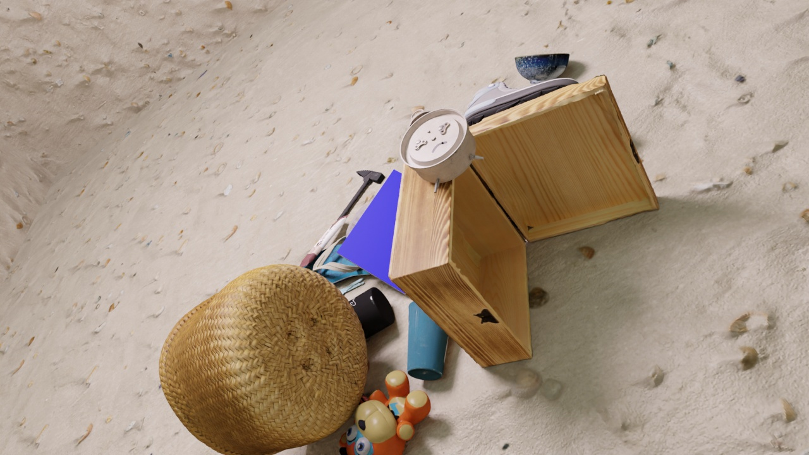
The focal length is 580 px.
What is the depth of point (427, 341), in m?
0.942
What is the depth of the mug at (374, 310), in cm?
110.9
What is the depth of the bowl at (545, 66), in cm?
124.8
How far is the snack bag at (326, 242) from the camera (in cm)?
131.5
